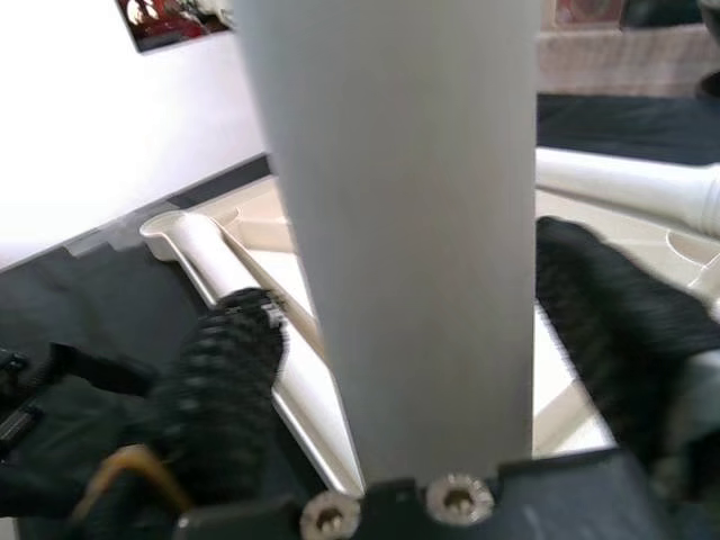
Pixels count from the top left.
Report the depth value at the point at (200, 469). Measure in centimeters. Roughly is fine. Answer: Looks like 7 centimeters.
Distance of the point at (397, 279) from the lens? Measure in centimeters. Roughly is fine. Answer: About 7 centimeters from the camera.
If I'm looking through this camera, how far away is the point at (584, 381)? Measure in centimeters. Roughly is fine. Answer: 8 centimeters or so.
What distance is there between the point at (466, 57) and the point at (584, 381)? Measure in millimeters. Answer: I get 56 millimeters.
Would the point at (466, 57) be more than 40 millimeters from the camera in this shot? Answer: yes
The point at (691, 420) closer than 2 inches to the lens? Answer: no
